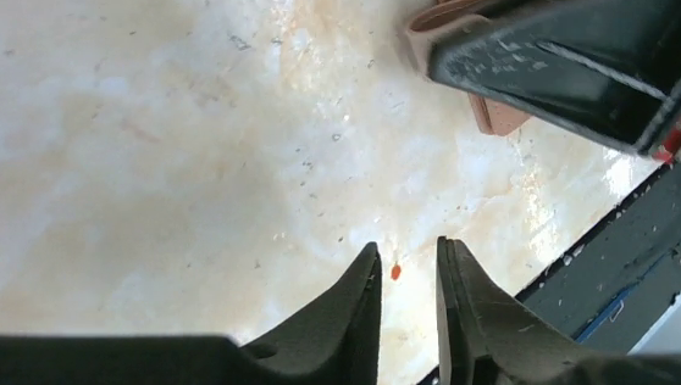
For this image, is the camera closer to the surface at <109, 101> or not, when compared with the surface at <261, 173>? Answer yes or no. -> Yes
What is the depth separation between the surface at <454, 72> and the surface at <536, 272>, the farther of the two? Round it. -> Around 11 cm
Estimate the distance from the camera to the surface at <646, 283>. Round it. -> Around 33 cm
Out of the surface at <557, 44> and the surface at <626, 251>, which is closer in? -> The surface at <557, 44>
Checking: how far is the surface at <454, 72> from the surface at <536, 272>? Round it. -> Around 15 cm
